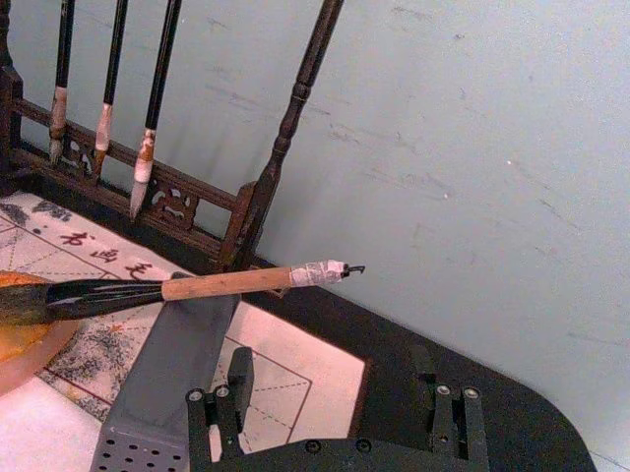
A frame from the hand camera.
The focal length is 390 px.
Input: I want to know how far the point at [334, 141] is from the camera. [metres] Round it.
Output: It's about 0.40 m away.
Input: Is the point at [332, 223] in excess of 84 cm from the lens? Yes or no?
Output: No
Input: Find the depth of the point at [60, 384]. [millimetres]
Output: The point at [60, 384] sits about 243 mm away.
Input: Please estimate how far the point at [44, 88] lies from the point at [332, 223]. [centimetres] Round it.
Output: It's about 39 cm.
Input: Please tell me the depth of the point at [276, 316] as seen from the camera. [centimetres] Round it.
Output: I'd estimate 37 cm.
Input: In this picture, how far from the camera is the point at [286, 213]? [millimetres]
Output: Around 440 mm.
